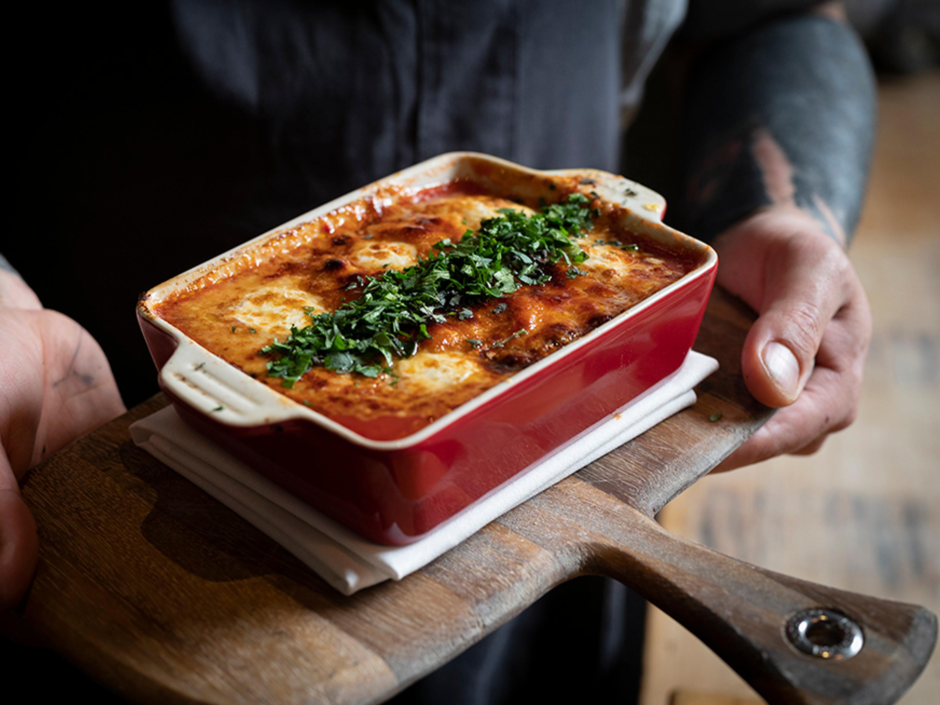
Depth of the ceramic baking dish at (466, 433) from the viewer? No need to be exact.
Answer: 37 centimeters
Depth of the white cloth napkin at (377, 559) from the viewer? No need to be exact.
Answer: 37 centimeters
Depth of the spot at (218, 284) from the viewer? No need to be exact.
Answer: 45 centimeters
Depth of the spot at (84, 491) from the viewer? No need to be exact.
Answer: 42 centimeters
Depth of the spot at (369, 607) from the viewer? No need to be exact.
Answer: 37 centimeters
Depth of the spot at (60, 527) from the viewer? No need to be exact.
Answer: 40 centimeters
